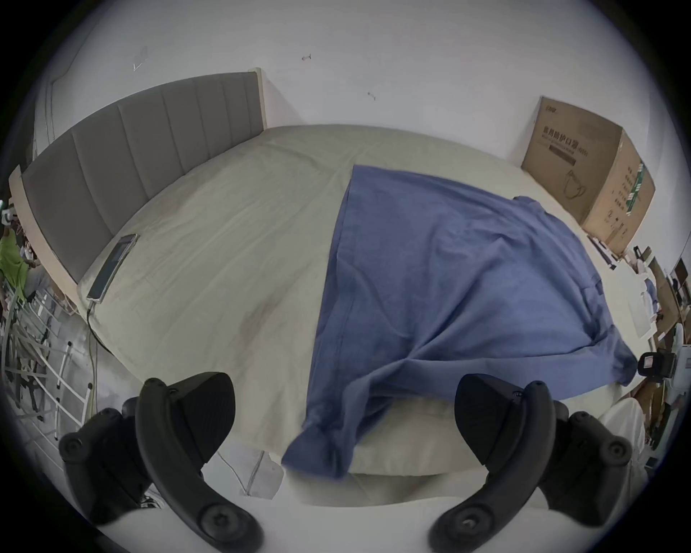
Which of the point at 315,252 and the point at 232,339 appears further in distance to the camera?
the point at 315,252

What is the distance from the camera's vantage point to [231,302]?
0.641 ft

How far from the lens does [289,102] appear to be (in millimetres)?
814

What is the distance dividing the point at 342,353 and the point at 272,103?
4.222 feet

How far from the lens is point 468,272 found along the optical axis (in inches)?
8.45

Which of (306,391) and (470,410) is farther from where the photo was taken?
(306,391)

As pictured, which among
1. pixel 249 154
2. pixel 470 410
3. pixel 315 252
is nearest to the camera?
pixel 470 410

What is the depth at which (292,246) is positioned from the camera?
0.823ft

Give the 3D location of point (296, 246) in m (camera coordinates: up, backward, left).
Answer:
(0.038, -0.250, 0.062)

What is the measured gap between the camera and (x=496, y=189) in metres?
0.433

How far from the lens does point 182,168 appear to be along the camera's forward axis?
0.478m

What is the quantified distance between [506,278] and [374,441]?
0.786ft

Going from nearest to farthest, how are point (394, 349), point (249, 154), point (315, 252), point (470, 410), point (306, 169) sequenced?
point (470, 410), point (394, 349), point (315, 252), point (306, 169), point (249, 154)

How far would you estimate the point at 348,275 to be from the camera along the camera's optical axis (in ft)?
0.721

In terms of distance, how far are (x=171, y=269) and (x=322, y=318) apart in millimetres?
234

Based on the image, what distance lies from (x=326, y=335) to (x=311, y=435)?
86mm

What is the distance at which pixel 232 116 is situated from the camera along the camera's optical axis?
612mm

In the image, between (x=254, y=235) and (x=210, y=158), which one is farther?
(x=210, y=158)

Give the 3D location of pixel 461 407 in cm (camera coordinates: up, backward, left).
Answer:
(-5.9, -7.1, -5.2)

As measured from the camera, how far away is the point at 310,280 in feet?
0.710

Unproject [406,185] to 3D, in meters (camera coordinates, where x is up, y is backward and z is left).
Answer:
(0.177, -0.358, -0.117)

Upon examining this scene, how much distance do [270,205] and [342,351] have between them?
26.7cm

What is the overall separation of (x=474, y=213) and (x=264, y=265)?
344 mm
